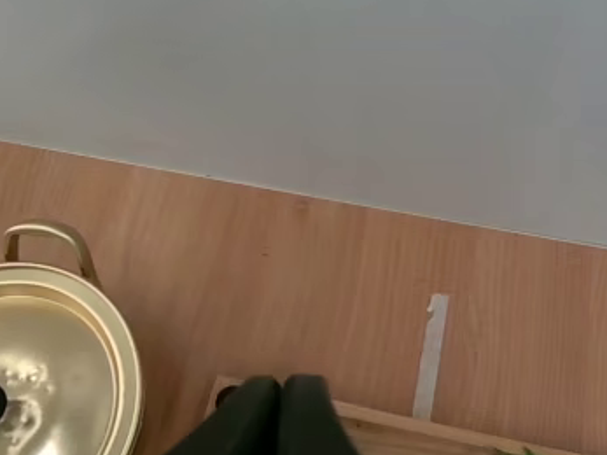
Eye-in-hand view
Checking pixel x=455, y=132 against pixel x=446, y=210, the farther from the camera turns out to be pixel x=446, y=210.
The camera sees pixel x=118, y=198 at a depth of fifty-three centimetres.
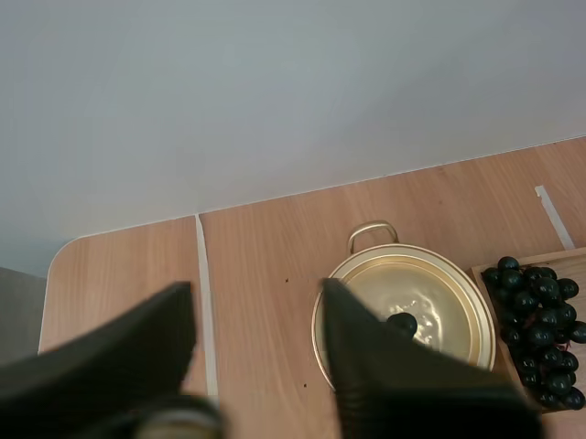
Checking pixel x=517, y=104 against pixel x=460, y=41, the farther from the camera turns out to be pixel x=517, y=104.
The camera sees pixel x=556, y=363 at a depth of thirty-four centimetres.
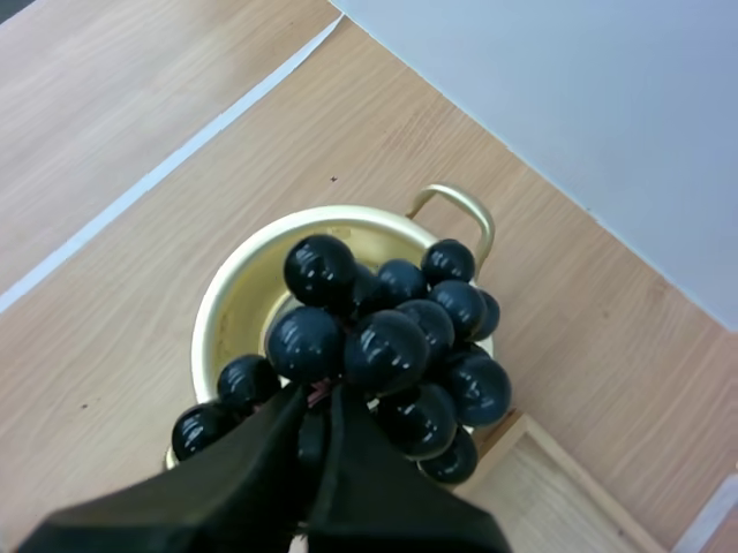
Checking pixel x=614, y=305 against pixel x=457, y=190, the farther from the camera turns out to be pixel x=614, y=305.
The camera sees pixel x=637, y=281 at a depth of thirty-three centimetres.
